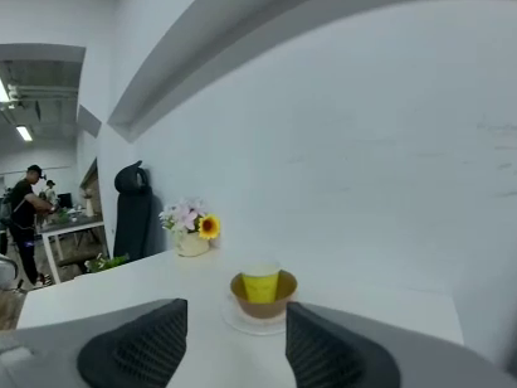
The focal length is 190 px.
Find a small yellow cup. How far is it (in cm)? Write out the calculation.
Pixel: (258, 277)
Edges: (244, 282), (277, 282)
Apparent size = 277 - 244 = 33 px
Real size ~ 5.5 cm
Depth = focal length * real size / apparent size = 190 * 5.5 / 33 = 31.7 cm
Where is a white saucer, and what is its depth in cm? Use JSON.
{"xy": [233, 315], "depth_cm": 30.3}
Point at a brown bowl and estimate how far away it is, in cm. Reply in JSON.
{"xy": [287, 284], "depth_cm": 31.4}
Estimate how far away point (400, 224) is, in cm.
28.7
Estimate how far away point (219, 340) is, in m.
0.25
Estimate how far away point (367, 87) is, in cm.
28.5
